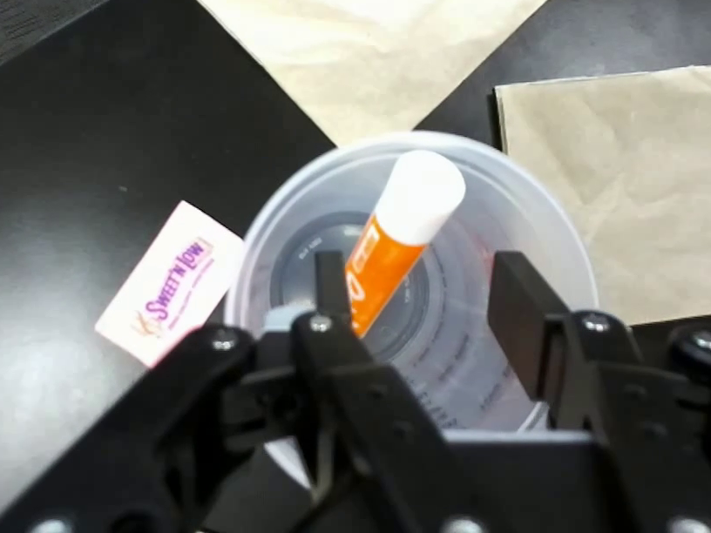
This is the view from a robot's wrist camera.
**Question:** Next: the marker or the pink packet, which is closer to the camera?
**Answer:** marker

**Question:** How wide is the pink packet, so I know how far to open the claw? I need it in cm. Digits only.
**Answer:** 3.5

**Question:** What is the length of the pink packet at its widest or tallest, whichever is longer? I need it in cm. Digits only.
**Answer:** 6.2

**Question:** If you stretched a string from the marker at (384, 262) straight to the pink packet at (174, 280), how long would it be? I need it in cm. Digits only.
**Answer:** 10.8

